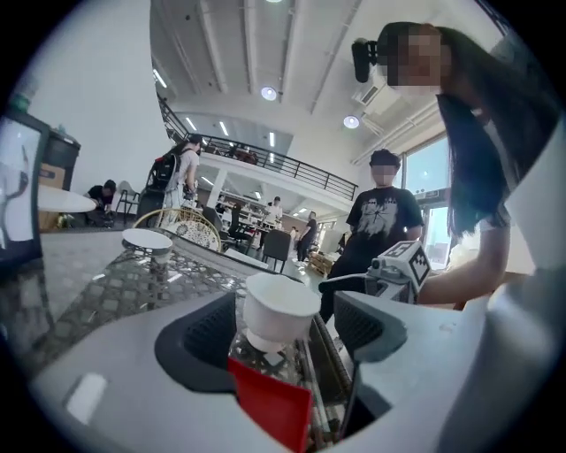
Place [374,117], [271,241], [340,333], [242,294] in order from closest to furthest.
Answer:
[340,333] → [242,294] → [271,241] → [374,117]

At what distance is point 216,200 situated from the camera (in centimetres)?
429.2

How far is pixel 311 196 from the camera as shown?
463.9 cm

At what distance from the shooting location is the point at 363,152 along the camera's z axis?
14.635 ft

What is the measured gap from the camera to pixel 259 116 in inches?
161.53

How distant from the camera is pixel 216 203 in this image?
14.108 ft

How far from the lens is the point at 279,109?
13.382ft

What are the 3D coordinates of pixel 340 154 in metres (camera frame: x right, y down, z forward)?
(2.183, -2.878, 4.639)

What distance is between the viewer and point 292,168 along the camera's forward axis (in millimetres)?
4537

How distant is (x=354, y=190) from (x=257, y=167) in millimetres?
3771

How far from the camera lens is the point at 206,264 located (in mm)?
358

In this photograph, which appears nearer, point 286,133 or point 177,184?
point 177,184

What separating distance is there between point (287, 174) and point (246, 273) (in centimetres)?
466.2

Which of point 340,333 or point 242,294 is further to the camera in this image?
point 242,294

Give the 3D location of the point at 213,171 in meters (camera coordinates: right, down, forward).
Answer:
(-2.707, -2.169, 4.557)

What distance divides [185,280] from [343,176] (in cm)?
565.3

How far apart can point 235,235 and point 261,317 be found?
3.14 metres

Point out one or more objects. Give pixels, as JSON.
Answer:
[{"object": "cup", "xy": [279, 310]}, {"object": "red tray", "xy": [274, 403]}]
